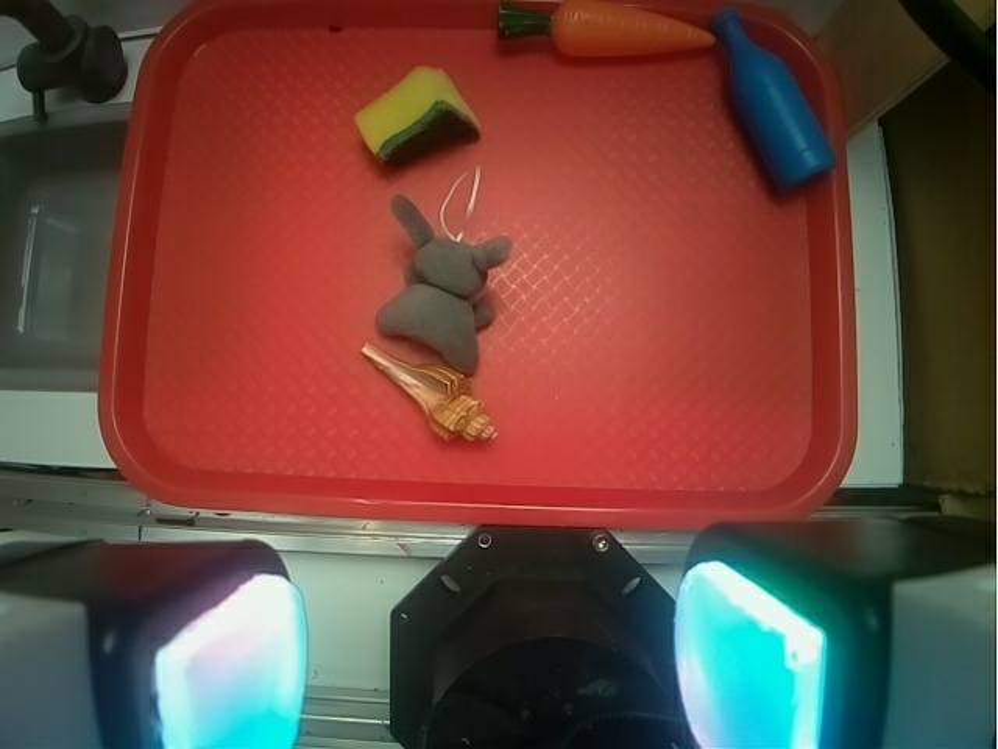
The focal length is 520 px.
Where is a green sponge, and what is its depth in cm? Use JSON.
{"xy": [414, 116], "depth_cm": 25.6}
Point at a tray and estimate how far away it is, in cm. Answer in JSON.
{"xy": [686, 423], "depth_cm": 27.6}
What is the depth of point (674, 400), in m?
0.28
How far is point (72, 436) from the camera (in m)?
0.28
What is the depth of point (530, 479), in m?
0.28
